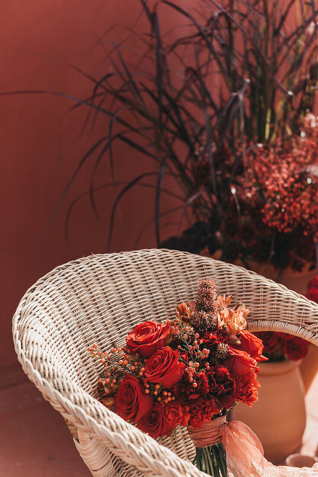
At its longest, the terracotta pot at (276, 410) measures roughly 23 cm.
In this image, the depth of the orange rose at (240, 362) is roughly 103 cm.
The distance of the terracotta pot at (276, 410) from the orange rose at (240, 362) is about 58 cm.
